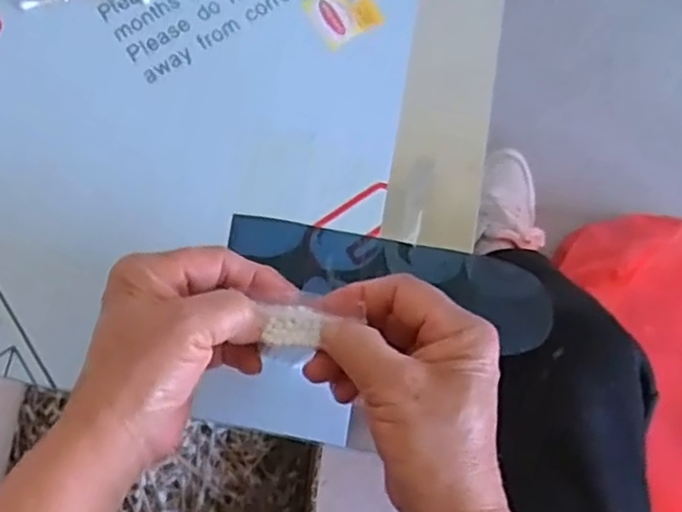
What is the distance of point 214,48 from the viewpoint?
1.536 ft

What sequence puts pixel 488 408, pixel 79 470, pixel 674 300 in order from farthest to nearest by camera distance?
pixel 674 300 → pixel 488 408 → pixel 79 470

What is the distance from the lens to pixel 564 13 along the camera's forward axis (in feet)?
3.407

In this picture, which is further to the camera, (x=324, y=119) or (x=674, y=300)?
(x=674, y=300)

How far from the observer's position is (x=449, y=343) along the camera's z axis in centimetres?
32.6

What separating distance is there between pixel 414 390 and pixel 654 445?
1.328ft

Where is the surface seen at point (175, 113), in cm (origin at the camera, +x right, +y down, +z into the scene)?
(-10.7, -9.2, 45.6)

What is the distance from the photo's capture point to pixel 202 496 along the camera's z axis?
73.6 centimetres

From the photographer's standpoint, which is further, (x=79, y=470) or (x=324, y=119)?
(x=324, y=119)

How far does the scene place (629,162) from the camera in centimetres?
99.9

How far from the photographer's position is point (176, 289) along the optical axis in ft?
1.080

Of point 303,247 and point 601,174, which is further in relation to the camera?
point 601,174

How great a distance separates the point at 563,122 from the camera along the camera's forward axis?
101.5 cm

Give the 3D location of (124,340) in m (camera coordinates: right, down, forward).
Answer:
(-0.094, 0.037, 0.305)

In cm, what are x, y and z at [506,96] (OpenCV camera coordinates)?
(22.3, -21.9, 102.5)

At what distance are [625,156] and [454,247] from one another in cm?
63.9

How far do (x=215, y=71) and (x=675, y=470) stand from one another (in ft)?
1.554

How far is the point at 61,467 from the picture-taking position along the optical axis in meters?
0.282

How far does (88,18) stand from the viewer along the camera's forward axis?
0.460 meters

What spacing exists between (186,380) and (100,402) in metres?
0.038

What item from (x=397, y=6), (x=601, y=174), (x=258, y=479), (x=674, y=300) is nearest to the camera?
(x=397, y=6)

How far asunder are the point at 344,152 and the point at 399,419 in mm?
202

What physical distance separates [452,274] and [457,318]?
4.55 inches
